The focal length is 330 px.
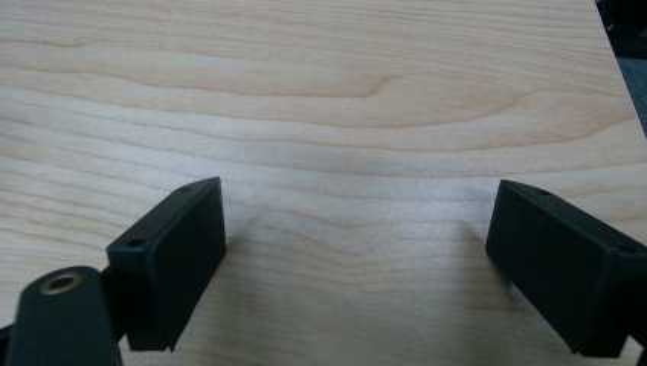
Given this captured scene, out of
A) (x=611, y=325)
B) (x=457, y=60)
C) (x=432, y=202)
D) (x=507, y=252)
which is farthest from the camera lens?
(x=457, y=60)

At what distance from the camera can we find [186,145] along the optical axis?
0.394 ft

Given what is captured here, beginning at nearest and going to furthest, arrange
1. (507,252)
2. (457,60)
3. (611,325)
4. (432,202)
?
1. (611,325)
2. (507,252)
3. (432,202)
4. (457,60)

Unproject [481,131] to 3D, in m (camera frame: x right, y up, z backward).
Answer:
(0.058, 0.019, -0.122)

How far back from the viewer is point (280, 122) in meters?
0.124

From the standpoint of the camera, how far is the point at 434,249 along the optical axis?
0.103m

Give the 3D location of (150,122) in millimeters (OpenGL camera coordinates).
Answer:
(-65, 23, -125)

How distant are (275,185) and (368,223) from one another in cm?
3.4

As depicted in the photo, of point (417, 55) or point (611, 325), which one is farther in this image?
point (417, 55)

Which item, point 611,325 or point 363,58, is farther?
point 363,58

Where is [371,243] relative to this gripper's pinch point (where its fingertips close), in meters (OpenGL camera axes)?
(0.006, -0.012, 0.009)

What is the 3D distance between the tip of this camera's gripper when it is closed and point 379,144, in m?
0.025

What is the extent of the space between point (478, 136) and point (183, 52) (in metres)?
0.124

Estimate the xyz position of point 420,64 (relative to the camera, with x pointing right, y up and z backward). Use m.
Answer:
(0.040, 0.049, -0.137)

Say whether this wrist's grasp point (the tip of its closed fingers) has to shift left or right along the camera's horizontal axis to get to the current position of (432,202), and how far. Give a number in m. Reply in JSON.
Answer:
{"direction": "right", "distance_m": 0.027}

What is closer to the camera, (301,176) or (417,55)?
(301,176)

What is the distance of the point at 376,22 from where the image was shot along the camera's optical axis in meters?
0.149

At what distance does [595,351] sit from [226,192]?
10.2 centimetres

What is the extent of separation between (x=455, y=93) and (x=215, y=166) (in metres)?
0.095

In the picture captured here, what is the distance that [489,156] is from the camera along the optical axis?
0.385ft

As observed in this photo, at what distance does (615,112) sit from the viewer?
0.125m

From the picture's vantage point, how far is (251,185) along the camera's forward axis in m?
0.113

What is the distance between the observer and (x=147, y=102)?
129 millimetres

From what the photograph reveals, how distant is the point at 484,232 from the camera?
0.346 feet

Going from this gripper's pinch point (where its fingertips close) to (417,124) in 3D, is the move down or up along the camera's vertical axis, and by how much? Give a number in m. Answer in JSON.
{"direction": "up", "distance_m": 0.028}

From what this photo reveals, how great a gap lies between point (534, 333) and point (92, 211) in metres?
0.141

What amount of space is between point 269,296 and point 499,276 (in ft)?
0.227
